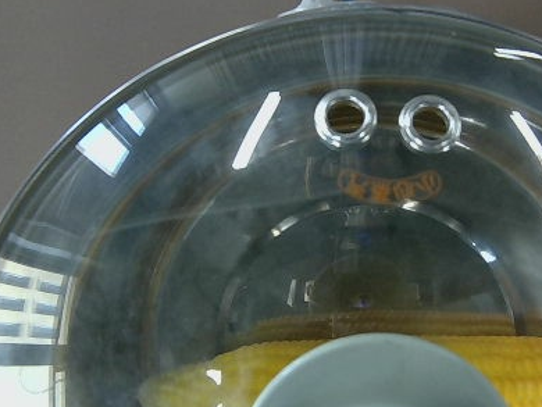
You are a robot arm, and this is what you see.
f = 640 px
* **further back: the point at (531, 303) or the point at (9, 370):** point at (531, 303)
* **point-to-point distance the point at (531, 303)–the point at (427, 84) (cm):** 9.7
* **sensor-to-point at (437, 334) distance (cm):** 25.2
